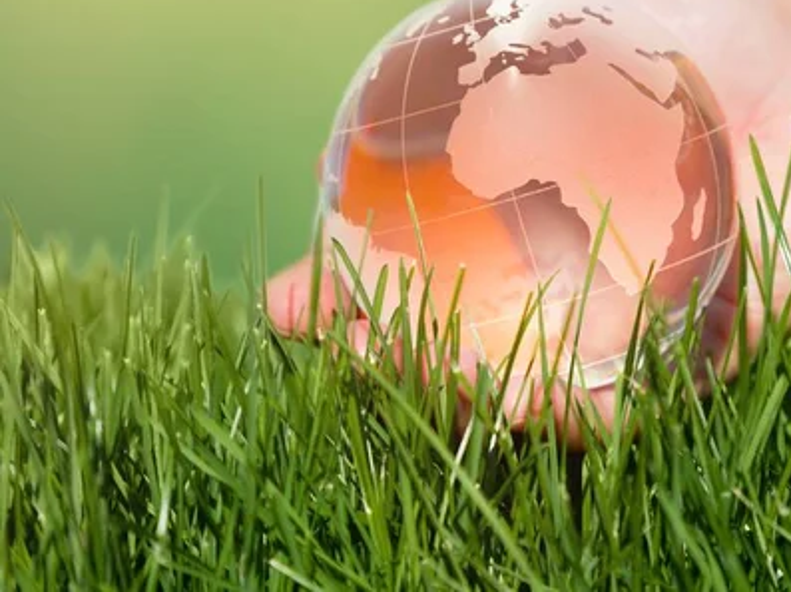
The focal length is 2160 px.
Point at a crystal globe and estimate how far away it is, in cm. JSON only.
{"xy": [532, 174], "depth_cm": 43.6}
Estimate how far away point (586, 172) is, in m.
0.437
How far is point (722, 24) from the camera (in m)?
0.545
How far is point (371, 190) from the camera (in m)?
0.444
